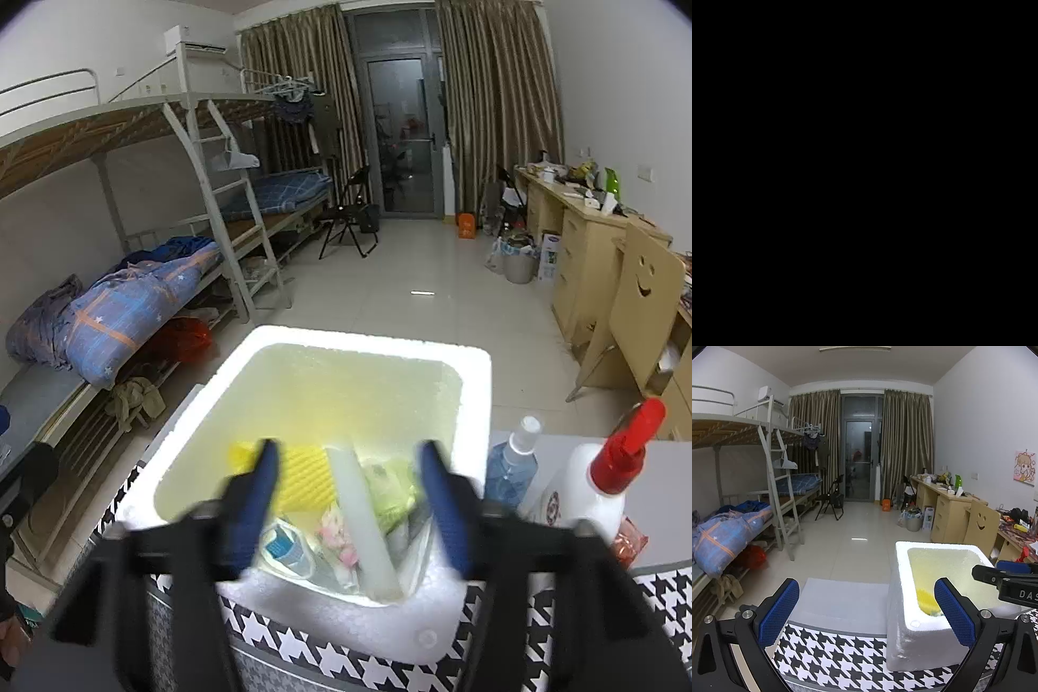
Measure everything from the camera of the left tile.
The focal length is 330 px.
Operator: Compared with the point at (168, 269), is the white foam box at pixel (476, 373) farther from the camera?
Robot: no
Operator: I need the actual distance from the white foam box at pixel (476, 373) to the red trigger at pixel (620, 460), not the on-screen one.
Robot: 0.10m
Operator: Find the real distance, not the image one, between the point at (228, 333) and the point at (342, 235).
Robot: 1.64m
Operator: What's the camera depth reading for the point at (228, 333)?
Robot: 1.99m
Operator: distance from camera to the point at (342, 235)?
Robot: 3.07m
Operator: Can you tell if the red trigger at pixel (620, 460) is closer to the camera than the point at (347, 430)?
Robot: yes
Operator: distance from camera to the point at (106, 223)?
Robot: 1.76m
